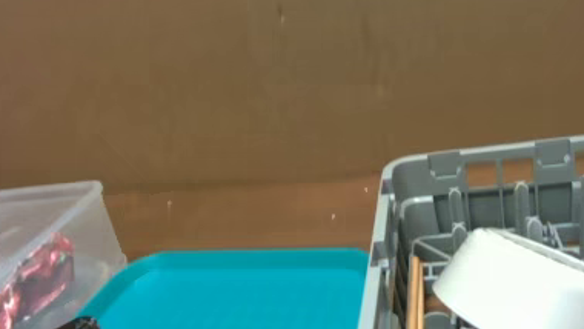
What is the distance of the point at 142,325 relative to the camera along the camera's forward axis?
497 mm

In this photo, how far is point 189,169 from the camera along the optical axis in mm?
775

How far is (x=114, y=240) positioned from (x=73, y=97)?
0.30 m

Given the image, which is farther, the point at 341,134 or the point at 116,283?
the point at 341,134

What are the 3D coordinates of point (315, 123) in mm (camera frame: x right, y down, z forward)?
(33, -54, 662)

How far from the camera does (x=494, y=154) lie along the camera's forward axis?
42.7 centimetres

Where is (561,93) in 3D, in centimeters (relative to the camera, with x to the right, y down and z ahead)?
(30.4, -8.1, 53.2)

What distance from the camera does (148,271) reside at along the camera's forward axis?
1.891 feet

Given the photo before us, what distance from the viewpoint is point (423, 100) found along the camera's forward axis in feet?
1.95

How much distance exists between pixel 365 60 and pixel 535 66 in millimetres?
195

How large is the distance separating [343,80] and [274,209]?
0.19m

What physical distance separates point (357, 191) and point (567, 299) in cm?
39.6

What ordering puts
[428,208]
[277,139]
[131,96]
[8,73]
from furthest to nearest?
[8,73]
[131,96]
[277,139]
[428,208]

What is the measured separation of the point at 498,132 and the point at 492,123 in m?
0.01

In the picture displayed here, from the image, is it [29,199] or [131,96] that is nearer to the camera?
[29,199]

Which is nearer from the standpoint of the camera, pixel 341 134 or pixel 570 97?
pixel 570 97

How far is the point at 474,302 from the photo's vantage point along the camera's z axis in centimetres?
26.6

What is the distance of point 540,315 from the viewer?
9.62 inches

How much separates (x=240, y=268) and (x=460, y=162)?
0.25m

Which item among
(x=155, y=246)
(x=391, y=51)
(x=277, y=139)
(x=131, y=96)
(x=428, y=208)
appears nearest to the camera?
(x=428, y=208)

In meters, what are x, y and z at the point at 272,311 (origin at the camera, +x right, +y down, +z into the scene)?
(-0.016, 0.135, 0.462)

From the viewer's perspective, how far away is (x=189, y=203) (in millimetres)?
728

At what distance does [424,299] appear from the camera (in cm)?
42.0
